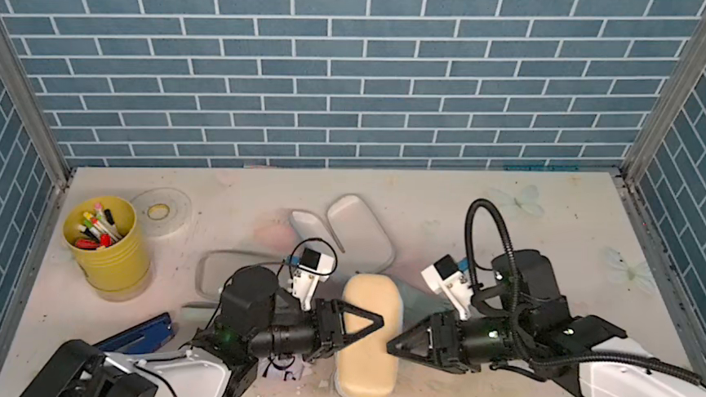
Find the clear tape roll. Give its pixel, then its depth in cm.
(161, 212), 116.5 cm
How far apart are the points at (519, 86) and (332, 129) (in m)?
0.361
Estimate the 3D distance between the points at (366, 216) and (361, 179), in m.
0.124
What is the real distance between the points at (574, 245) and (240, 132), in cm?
68.3
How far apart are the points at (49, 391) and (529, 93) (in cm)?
96.5
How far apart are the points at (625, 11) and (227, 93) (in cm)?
70.5
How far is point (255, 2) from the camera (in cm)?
98.4
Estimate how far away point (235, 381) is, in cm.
70.2
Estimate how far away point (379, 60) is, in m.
1.071
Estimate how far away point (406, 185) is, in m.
1.234
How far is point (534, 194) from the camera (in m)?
1.213
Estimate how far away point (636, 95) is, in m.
1.136
